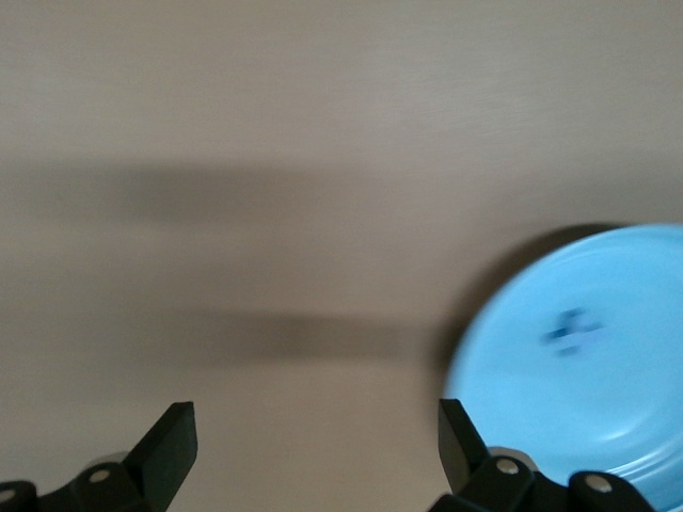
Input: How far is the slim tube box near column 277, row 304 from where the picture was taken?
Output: Slim tube box not visible
